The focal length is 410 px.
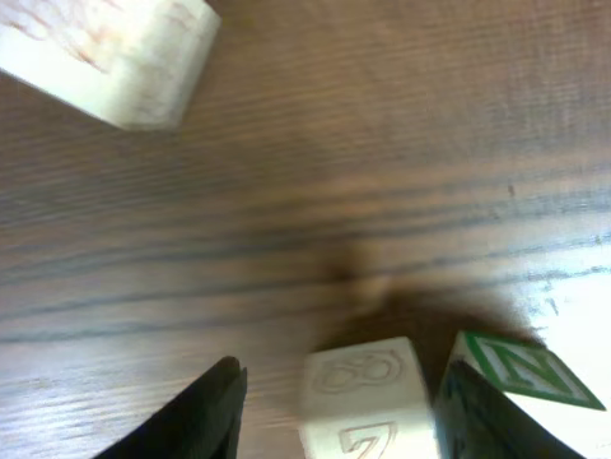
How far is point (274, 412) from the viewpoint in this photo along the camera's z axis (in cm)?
12.9

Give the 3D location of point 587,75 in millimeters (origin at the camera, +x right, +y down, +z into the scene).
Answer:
(73, -40, 100)

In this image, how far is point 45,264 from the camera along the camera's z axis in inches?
4.86

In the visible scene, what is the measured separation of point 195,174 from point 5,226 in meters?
0.06

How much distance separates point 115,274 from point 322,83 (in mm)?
79

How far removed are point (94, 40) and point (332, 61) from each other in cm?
5.3

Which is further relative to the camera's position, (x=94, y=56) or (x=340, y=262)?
(x=340, y=262)

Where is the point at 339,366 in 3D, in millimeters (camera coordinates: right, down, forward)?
(9, 35, 106)

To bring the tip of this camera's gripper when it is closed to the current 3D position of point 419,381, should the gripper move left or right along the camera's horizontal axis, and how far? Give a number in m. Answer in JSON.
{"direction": "right", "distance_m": 0.019}

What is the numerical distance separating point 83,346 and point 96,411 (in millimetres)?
22

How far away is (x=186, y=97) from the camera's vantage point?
11.0 cm

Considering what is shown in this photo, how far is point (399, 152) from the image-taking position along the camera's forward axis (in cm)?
10.9

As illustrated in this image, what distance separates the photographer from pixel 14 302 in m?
0.13

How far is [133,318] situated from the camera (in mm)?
125

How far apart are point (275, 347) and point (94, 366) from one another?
0.06 meters

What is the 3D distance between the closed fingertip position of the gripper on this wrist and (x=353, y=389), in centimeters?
0.5

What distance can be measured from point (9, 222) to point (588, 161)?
160mm

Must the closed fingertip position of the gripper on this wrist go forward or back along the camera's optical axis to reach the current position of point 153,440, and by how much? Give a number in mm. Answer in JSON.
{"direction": "back", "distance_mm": 33}

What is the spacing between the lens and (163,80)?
96 mm

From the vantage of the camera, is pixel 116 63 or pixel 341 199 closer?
pixel 116 63

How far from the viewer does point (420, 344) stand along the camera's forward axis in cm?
12.0

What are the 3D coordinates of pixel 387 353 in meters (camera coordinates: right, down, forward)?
(0.022, 0.033, 0.107)

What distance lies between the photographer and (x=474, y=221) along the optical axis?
111 millimetres

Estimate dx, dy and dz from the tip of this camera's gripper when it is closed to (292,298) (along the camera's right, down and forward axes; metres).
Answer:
(-0.012, -0.015, 0.025)

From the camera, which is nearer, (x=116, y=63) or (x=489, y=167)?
(x=116, y=63)
